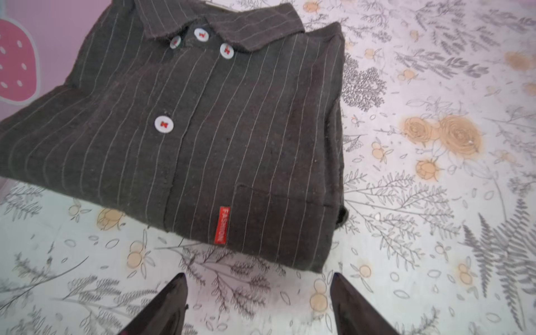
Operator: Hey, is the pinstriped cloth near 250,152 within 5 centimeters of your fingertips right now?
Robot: No
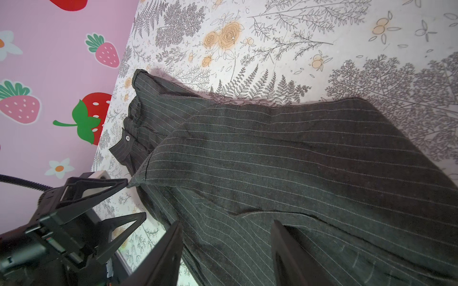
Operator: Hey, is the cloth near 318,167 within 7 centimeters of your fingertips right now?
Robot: No
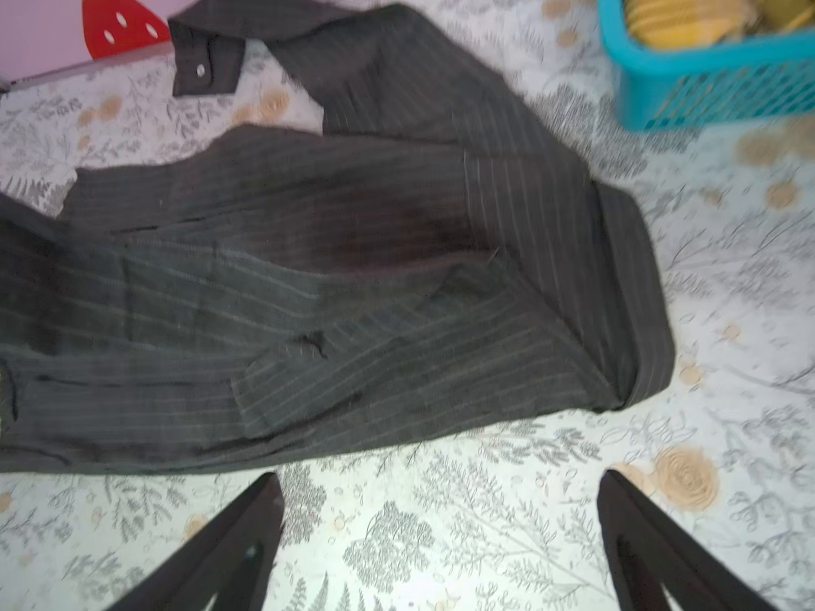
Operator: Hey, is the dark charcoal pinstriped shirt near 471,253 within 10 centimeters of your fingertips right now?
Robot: No
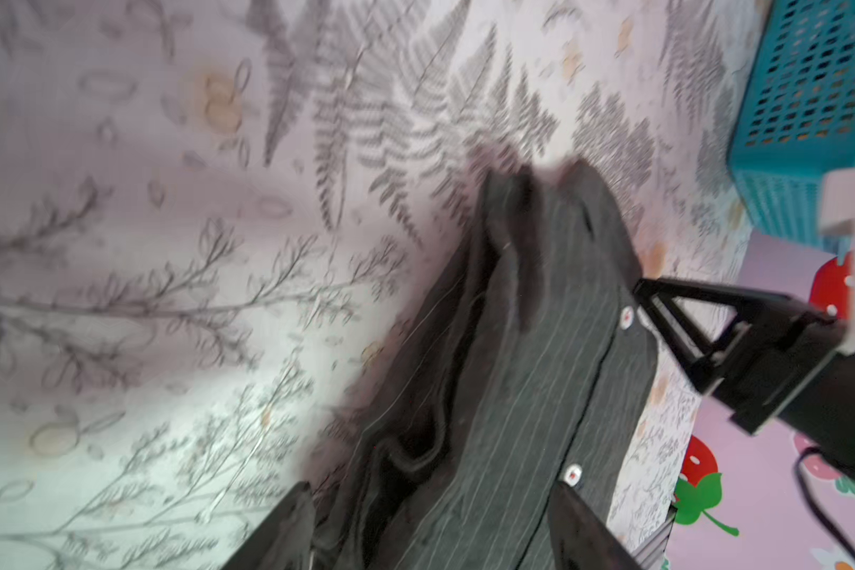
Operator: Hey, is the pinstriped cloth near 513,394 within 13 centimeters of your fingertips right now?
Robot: Yes
